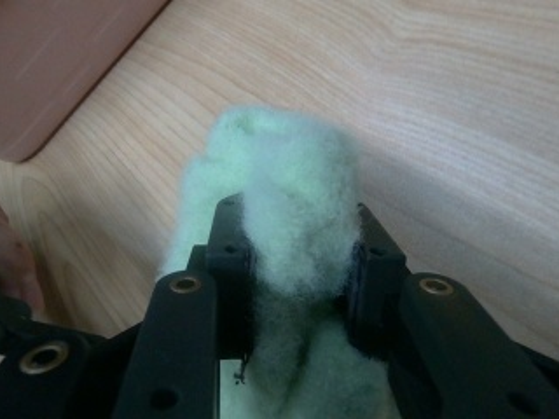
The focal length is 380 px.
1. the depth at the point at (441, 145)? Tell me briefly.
13.4 cm or so.
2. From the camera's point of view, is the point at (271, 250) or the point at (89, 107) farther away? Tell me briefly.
Farther: the point at (89, 107)
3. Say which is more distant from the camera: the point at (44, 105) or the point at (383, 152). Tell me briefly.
I think the point at (44, 105).
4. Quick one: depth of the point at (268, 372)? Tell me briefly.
Depth: 8.2 cm.
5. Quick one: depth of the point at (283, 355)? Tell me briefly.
I'd estimate 8.2 cm.
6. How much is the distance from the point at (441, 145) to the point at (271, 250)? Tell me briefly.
Roughly 8.4 cm in a straight line.
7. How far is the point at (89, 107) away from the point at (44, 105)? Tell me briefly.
My estimate is 2.6 cm.
